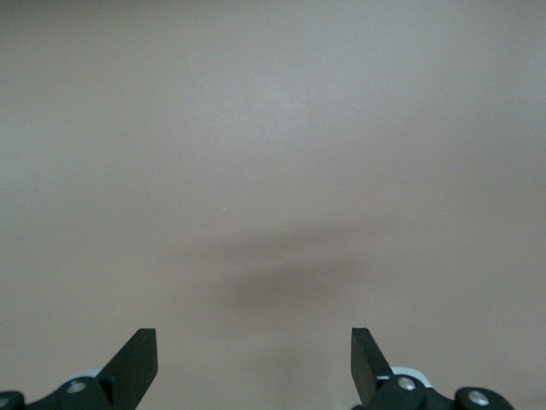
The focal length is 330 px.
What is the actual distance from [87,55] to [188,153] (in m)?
0.24

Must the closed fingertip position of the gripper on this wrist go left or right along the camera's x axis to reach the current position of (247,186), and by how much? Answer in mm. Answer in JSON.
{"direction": "left", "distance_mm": 39}

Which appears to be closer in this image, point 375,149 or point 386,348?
point 375,149

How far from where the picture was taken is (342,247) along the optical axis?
1.977 feet

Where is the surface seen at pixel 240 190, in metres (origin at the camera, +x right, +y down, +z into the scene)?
(-0.063, -0.033, 0.593)

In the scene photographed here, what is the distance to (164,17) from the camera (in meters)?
0.55

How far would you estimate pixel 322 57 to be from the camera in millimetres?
552

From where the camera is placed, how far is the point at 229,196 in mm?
595

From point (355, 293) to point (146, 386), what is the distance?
0.53m

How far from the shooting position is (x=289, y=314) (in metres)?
0.63

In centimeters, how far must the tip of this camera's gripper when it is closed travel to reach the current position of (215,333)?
51.7

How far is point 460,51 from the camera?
0.54 meters

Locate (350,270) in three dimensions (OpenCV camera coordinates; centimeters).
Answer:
(13.7, 11.3, 60.9)

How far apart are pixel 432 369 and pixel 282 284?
33.7 cm

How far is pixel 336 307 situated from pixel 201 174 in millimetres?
349

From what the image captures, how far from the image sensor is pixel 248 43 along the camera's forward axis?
1.811 feet

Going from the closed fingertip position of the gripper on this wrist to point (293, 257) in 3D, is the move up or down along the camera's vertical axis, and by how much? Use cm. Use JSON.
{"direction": "down", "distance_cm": 2.7}

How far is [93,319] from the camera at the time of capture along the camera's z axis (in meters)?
0.64

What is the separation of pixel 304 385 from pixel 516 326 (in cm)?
41.6

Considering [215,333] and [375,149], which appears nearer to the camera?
[375,149]

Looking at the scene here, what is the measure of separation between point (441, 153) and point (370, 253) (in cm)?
21.3

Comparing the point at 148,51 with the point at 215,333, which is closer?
the point at 148,51

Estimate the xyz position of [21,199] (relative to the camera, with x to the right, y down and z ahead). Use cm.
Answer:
(-47.0, -1.7, 60.6)

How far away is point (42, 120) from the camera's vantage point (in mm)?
582

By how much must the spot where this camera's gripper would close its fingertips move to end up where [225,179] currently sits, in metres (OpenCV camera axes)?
(-0.079, -0.114, 0.426)
